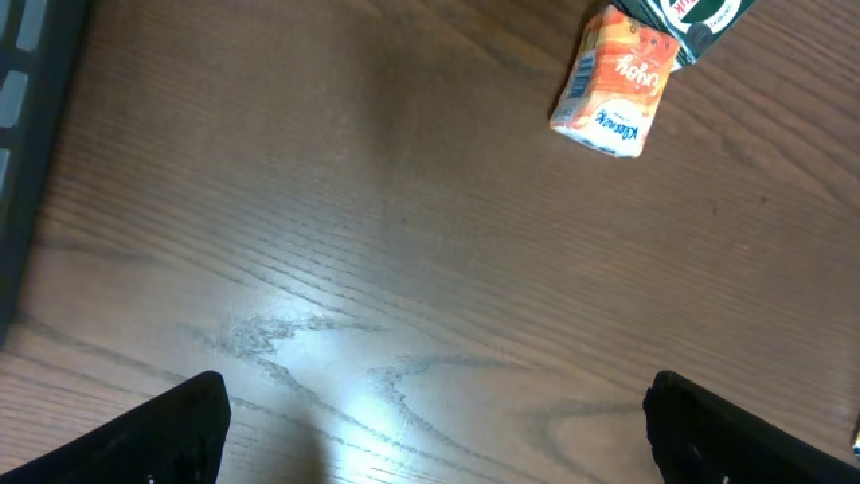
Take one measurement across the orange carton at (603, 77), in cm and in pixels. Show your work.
Physical span ~ 5.4 cm
Edge pixels: (573, 66), (660, 98)
Span in the image = sqrt((660 - 573)**2 + (98 - 66)**2) = 93 px
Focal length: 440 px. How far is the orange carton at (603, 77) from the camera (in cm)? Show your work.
Depth = focal length * physical span / span in the image = 440 * 5.4 / 93 = 25.5 cm
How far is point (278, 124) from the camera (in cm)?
25.6
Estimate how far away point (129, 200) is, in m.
0.249
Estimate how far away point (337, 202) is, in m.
0.268
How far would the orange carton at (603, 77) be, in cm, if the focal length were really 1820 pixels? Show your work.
Depth = focal length * physical span / span in the image = 1820 * 5.4 / 93 = 105.7 cm
